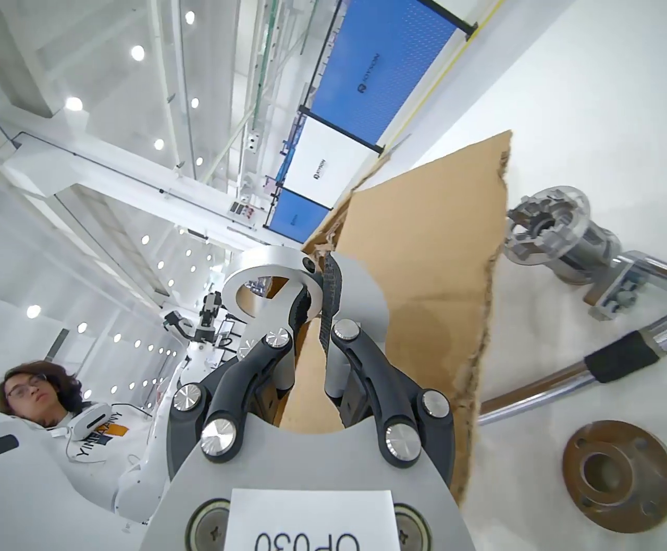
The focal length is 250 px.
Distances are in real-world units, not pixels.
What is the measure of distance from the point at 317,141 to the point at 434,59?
165.4cm

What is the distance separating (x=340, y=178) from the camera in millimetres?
3845

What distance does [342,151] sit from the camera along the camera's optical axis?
11.189 ft

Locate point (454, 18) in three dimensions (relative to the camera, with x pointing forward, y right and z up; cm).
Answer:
(184.6, 110.2, 202.1)

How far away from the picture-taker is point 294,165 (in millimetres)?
3894

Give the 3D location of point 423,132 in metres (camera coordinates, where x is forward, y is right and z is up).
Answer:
(2.119, 0.895, 1.160)

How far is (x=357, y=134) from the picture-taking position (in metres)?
3.120

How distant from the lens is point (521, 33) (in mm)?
1235

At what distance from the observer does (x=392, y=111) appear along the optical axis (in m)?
2.748

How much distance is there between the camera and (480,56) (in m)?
1.599

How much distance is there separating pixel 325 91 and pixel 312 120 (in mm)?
412

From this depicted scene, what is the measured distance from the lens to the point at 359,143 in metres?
3.220

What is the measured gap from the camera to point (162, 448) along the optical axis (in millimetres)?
595

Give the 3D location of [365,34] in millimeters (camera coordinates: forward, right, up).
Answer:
(2198, 425, 2150)
